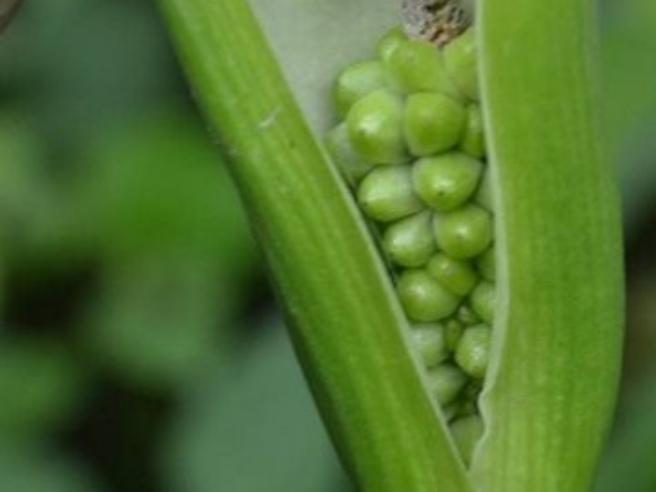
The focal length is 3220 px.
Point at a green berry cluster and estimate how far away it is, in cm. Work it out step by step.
Position in the image: (425, 197)
Opposite edges: (396, 30), (465, 427)
Size in the image = √((465 − 396)² + (427 − 30)²) = 403 px
Actual size ≈ 2.9 cm
Distance = focal length × actual size / size in the image = 3220 × 2.9 / 403 = 23.2 cm
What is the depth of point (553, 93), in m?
0.226
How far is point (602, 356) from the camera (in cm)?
23.5
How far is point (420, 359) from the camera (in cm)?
23.4
